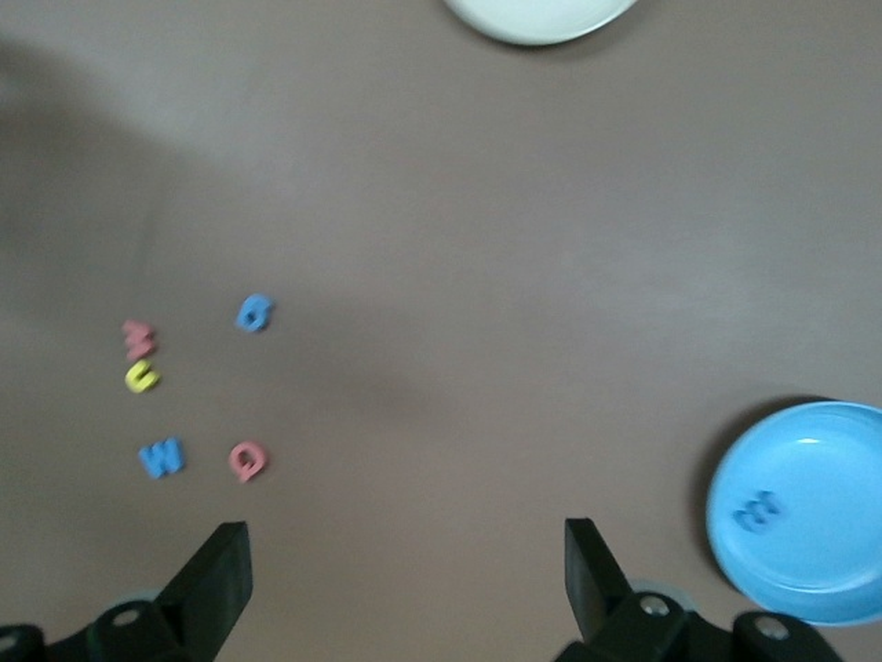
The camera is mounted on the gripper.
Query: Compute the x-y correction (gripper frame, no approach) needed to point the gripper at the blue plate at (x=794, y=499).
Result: Move the gripper 323 millimeters right and 122 millimeters down.
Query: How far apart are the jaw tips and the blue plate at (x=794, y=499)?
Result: 449 millimeters, roughly.
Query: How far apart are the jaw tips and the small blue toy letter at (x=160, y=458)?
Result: 446 millimeters, roughly.
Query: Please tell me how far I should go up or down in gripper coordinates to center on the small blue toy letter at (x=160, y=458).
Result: Shift 103 millimeters down.
